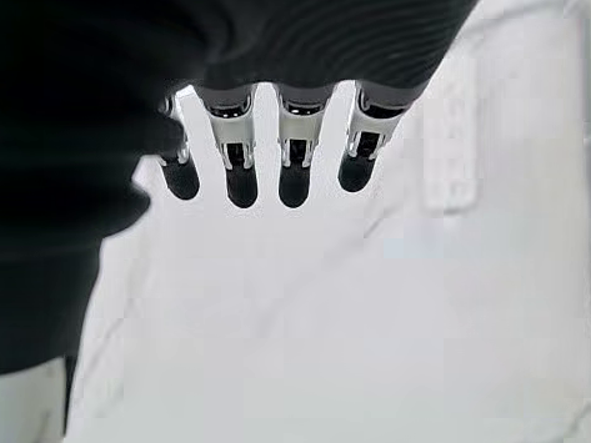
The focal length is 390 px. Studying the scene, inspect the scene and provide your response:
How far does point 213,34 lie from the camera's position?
0.064 m

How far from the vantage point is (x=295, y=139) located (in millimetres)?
163

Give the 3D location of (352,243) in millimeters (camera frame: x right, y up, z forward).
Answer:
(109, -44, 757)

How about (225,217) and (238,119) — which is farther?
(225,217)

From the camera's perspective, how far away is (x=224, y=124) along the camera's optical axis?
0.143 metres

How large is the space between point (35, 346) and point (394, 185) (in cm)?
70.1

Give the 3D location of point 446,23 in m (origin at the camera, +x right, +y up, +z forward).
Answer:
(0.028, 0.037, 0.080)

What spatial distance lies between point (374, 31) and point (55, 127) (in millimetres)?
58

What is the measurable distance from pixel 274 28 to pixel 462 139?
0.648 metres

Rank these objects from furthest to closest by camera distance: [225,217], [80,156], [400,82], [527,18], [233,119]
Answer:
[225,217], [527,18], [233,119], [400,82], [80,156]

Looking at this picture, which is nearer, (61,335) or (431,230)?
(61,335)

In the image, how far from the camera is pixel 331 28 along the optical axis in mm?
74

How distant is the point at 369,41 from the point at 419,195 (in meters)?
0.658

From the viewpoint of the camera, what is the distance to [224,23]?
0.208 feet

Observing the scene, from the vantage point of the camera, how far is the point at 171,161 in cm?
15.2

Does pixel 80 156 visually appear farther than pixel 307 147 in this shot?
No

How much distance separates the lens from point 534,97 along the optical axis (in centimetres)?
63.5

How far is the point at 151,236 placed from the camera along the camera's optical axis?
0.982 m

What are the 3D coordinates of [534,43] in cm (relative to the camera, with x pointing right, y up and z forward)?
(34.3, 25.6, 62.7)

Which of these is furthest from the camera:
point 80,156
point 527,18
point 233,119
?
point 527,18

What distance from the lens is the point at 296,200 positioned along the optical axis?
21.4 centimetres

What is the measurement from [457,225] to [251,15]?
683mm

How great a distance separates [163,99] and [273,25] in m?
0.024
